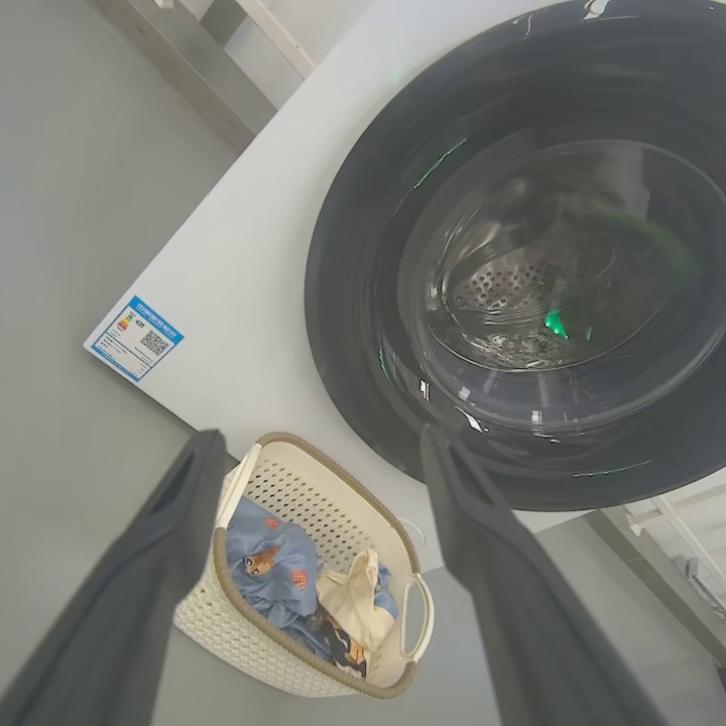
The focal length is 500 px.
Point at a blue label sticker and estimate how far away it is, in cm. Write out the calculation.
Pixel: (138, 339)
Opposite edges: (113, 321), (158, 359)
Apparent size = sqrt((158 - 113)**2 + (359 - 321)**2) = 59 px
Actual size ~ 6.3 cm
Depth = focal length * actual size / apparent size = 500 * 6.3 / 59 = 53.4 cm
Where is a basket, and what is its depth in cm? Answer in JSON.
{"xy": [285, 475], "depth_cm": 61.6}
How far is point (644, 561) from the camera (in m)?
1.683
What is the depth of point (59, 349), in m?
0.567
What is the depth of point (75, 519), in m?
0.482
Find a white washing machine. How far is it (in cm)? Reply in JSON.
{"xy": [245, 331], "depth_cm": 52.3}
